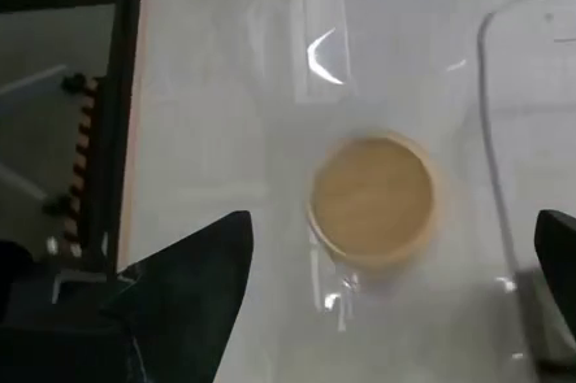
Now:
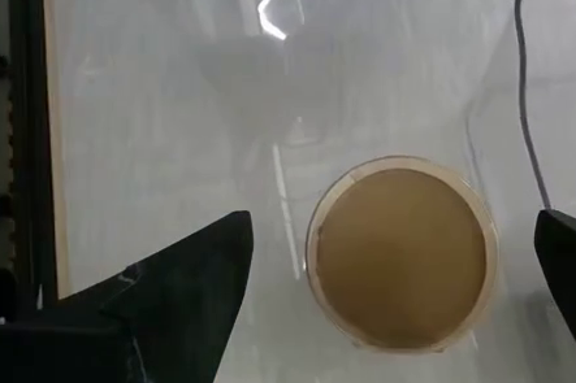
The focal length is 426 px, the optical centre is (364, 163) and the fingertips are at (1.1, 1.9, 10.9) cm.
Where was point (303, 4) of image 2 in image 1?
[349, 46]
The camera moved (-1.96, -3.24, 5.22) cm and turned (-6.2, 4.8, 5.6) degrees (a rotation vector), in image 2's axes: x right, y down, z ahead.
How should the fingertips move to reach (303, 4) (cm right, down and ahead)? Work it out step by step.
Same point in image 1: (349, 46)
Lens distortion: small
Corrected for the turn = (349, 46) rotated by (6.2, -4.8, -5.6) degrees = (298, -2)
Disparity in y = -2 - 4 = -6 px, too small to triangulate
Depth ≈ 27.3 cm
Right of the camera = (x - centre x) * depth / focal length = (303 - 364) * 27.3 / 426 = -3.9 cm
Down from the camera = (y - centre y) * depth / focal length = (4 - 163) * 27.3 / 426 = -10.2 cm
From the fingertips = (right, down, depth) - fingertips = (-3.9, -10.2, 27.3) - (1.1, 1.9, 10.9) = (-5.0, -12.1, 16.4) cm
Between the fingers? no
